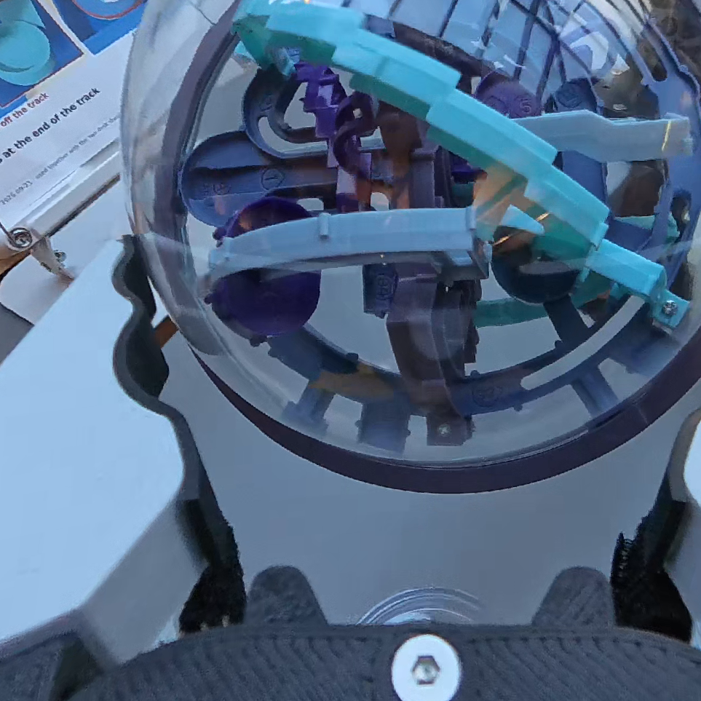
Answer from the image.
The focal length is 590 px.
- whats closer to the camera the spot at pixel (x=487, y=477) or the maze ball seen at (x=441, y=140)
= maze ball seen at (x=441, y=140)
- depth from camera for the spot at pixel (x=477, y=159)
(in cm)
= 9.7
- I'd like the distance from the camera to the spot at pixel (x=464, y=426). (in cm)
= 12.3
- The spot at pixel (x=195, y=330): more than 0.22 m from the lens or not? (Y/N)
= N
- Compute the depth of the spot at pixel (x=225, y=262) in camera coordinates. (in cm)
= 11.5
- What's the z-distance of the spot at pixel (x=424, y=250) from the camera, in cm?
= 10.3
